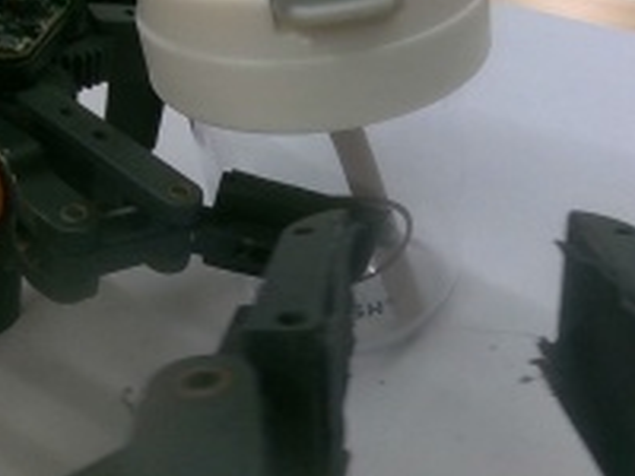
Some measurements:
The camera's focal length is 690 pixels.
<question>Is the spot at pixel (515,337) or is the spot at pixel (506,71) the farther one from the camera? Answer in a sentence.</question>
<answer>In this photo, of the spot at pixel (515,337) and the spot at pixel (506,71), the more distant one is the spot at pixel (506,71).</answer>
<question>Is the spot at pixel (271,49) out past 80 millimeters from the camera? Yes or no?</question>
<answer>yes</answer>
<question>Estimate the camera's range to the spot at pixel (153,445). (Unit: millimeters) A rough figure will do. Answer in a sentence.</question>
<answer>In camera coordinates, the spot at pixel (153,445) has a depth of 62 millimeters.</answer>
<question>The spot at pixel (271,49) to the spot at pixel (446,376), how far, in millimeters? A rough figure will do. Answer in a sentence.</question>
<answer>The distance of the spot at pixel (271,49) from the spot at pixel (446,376) is about 108 millimeters.</answer>
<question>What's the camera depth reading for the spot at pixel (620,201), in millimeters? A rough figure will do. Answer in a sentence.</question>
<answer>Seen from the camera, the spot at pixel (620,201) lies at a depth of 243 millimeters.</answer>
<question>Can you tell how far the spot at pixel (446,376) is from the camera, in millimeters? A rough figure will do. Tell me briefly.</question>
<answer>The spot at pixel (446,376) sits 195 millimeters from the camera.</answer>
